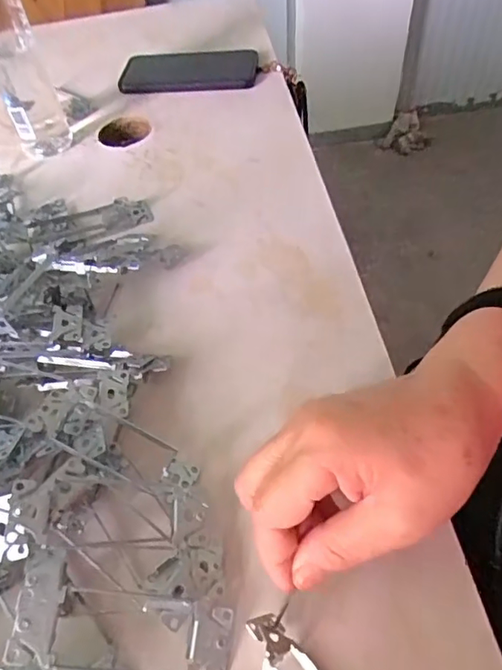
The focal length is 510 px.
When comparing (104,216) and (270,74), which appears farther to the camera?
(270,74)

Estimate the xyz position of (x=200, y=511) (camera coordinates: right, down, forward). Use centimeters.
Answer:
(-2.9, 10.1, 28.7)

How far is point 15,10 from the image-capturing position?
477 mm

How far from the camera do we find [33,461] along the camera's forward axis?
294mm

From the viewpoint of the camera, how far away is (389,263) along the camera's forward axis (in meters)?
1.383

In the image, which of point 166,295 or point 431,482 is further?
point 166,295

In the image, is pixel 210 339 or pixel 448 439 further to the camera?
pixel 210 339

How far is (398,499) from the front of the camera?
22.7 centimetres

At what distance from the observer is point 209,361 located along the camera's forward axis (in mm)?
372

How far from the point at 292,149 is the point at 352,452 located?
373mm

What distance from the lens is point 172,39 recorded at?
0.695 metres

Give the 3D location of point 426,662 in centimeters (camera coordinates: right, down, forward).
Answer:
(8.8, 16.4, 25.3)

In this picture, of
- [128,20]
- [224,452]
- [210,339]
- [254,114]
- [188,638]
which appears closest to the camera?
[188,638]

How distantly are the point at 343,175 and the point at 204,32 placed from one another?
0.997 m

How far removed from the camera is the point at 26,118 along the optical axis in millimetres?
510

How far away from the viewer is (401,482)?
0.736ft

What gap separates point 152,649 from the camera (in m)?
0.260

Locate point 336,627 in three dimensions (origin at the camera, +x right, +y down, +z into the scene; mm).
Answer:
(44, 153, 262)

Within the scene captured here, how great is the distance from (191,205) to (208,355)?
17.9 centimetres

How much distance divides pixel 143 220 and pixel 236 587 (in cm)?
32.4

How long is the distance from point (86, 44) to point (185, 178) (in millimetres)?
349

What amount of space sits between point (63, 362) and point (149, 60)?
0.443 m

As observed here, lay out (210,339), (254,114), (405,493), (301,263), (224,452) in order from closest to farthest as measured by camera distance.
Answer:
(405,493)
(224,452)
(210,339)
(301,263)
(254,114)
